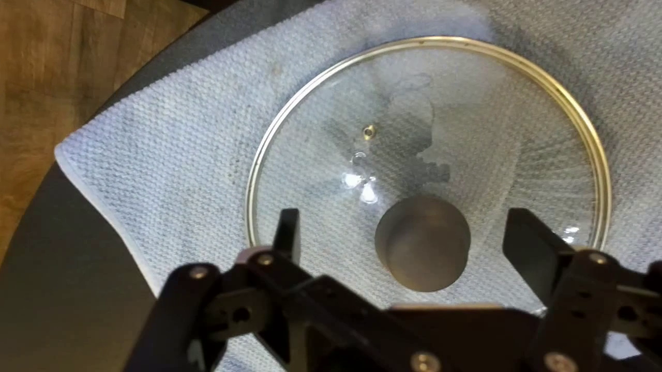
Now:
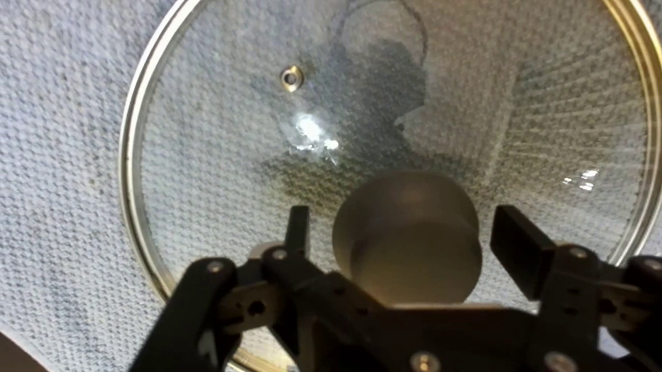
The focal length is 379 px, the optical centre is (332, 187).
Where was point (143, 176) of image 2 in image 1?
[261, 177]
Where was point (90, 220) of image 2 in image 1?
[221, 199]
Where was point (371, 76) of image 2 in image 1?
[415, 136]
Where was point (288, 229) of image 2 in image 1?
on the gripper
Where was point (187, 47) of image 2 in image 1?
[309, 104]
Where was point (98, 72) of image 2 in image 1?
[255, 111]
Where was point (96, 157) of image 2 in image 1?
[237, 160]
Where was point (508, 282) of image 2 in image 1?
[493, 294]
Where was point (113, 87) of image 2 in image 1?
[260, 121]
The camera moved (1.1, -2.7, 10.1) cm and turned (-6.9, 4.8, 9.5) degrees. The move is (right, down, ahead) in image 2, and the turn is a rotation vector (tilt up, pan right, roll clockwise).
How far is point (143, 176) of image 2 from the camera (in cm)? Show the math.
Same point in image 1: (261, 177)
Lens distortion: small
With the camera's turn undone = (261, 177) rotated by (6.9, -4.8, -9.5) degrees = (222, 145)
Disparity in x = 222 - 143 = 79 px
Pixels from centre = 222 - 332 = -110 px
Depth = (focal length * move right - pixels from centre * move ahead) / disparity = (379 * 1.1 - (-110) * 10.1) / 79 = (416.9 - (-1111)) / 79 = 1527.9 / 79 = 19.3 cm
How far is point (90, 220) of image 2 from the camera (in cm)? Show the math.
Same point in image 1: (221, 199)
Lens distortion: small
With the camera's turn undone = (221, 199) rotated by (6.9, -4.8, -9.5) degrees = (185, 175)
Disparity in x = 185 - 90 = 95 px
Pixels from centre = 185 - 332 = -147 px
Depth = (focal length * move right - pixels from centre * move ahead) / disparity = (379 * 1.1 - (-147) * 10.1) / 95 = (416.9 - (-1484.7)) / 95 = 1901.6 / 95 = 20.0 cm
